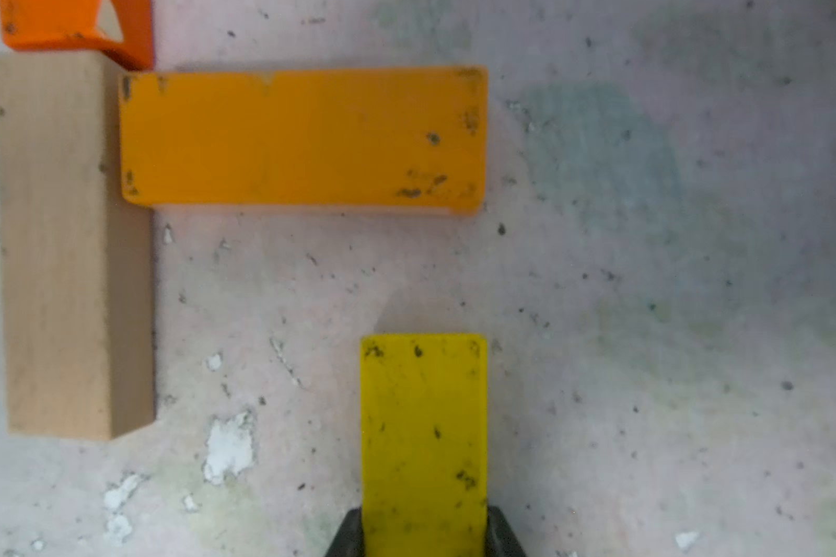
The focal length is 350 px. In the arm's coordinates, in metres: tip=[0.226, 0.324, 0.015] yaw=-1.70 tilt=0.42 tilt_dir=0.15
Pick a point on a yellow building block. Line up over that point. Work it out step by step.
Yellow building block: pixel (437, 454)
Where the gripper would land: (418, 522)
Gap right in the image: about 0.006 m
Gap up in the image: about 0.025 m
Image right, in the arm's axes = (cos(yaw), sin(yaw)) = (cos(-1.70), sin(-1.70)) = (-0.129, -0.992)
Image up, in the arm's axes = (-sin(yaw), cos(yaw)) = (0.992, -0.129)
Move = gap right * image right + gap up * image up = 0.006 * (-0.129, -0.992) + 0.025 * (0.992, -0.129) = (0.024, -0.009) m
Goal = tip + move = (0.226, 0.324) + (0.024, -0.009) = (0.250, 0.315) m
Length of the move = sqrt(0.024^2 + (-0.009)^2) = 0.026 m
Lined up to begin with (within 0.02 m)? 0.026 >= 0.02, so no
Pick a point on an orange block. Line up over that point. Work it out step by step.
Orange block: pixel (44, 23)
Where the gripper would land: (418, 522)
Gap right in the image: about -0.089 m
Gap up in the image: about 0.116 m
Image right, in the arm's axes = (cos(yaw), sin(yaw)) = (cos(-1.70), sin(-1.70)) = (-0.129, -0.992)
Image up, in the arm's axes = (-sin(yaw), cos(yaw)) = (0.992, -0.129)
Move = gap right * image right + gap up * image up = -0.089 * (-0.129, -0.992) + 0.116 * (0.992, -0.129) = (0.127, 0.073) m
Goal = tip + move = (0.226, 0.324) + (0.127, 0.073) = (0.353, 0.397) m
Length of the move = sqrt(0.127^2 + 0.073^2) = 0.146 m
Lined up to begin with (within 0.02 m)? 0.146 >= 0.02, so no
